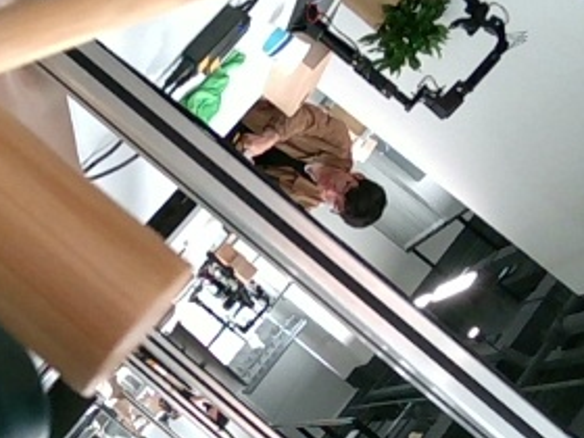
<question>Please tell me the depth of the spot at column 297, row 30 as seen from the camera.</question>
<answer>66 in</answer>
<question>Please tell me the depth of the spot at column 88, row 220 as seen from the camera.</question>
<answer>4 in</answer>
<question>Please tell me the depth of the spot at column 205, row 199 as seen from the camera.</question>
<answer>26 in</answer>
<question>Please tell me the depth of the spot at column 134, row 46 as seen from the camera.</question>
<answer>39 in</answer>
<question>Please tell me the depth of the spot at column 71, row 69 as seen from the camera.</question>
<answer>26 in</answer>
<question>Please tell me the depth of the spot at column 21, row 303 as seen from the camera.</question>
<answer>4 in</answer>
